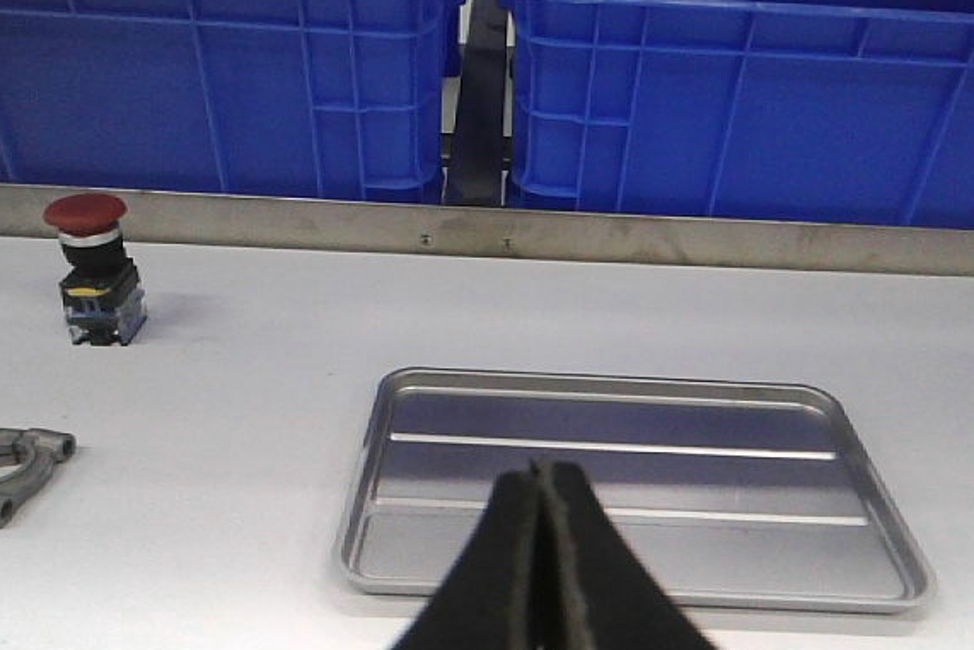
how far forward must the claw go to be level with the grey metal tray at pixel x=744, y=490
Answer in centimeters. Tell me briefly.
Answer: Around 22.1 cm forward.
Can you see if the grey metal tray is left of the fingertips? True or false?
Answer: False.
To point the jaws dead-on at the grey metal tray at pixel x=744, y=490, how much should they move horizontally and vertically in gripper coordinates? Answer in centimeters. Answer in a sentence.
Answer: Move 9.5 cm right and 13.9 cm down.
